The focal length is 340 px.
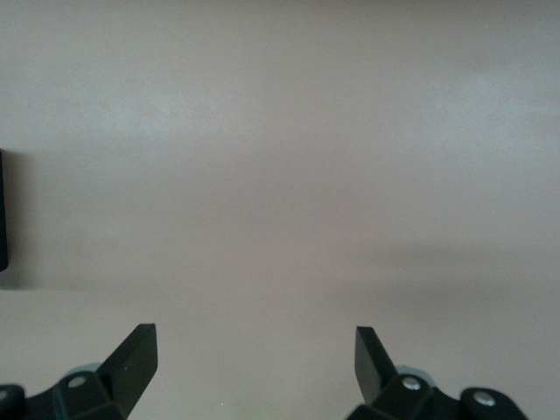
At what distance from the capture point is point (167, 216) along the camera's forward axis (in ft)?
1.95

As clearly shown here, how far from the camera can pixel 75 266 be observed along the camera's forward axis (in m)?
0.61

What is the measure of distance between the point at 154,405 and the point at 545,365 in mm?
732

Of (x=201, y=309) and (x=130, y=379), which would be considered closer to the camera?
(x=130, y=379)

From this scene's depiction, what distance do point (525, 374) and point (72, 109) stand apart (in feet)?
3.07

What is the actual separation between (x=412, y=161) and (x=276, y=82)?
265 mm

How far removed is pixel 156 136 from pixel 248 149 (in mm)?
159

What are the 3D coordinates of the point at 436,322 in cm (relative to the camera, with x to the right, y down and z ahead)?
(27.8, 20.1, 60.8)

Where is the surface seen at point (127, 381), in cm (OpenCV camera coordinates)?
(-5.8, 6.4, 12.6)

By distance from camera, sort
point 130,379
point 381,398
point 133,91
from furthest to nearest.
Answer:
point 133,91, point 130,379, point 381,398

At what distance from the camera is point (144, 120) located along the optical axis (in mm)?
573

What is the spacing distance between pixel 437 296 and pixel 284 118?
0.41m

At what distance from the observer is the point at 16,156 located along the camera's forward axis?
58.6 centimetres

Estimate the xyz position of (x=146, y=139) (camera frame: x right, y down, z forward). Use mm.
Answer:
(-232, -123, 578)

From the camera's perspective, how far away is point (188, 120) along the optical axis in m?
0.57

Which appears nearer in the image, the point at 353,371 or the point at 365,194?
the point at 365,194

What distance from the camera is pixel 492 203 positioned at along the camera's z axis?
0.58 meters

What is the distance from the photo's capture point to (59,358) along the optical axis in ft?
2.08

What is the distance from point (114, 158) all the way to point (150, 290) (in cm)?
24.2

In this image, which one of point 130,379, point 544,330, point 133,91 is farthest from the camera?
point 544,330

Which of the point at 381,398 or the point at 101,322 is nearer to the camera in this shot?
the point at 381,398

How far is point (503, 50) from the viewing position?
0.54 m

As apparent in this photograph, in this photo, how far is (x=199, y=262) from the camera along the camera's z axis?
0.60 meters
